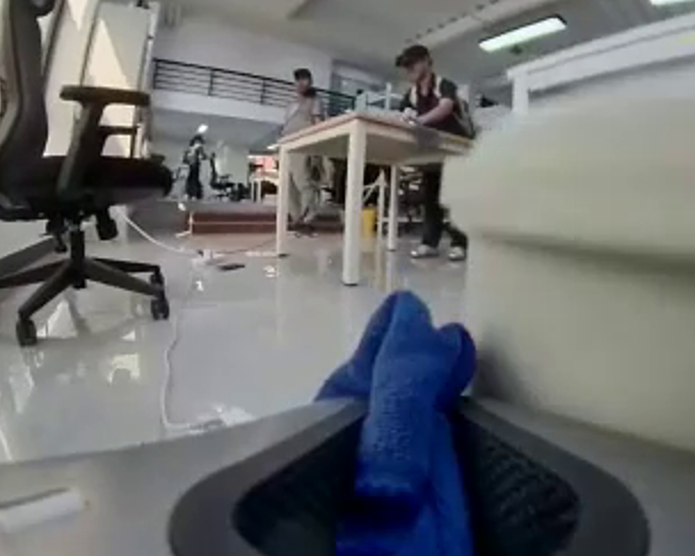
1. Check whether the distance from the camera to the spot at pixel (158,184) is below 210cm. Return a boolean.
True
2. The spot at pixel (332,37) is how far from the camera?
Roughly 432.0cm from the viewpoint.
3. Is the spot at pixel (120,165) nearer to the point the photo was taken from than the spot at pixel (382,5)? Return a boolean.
True
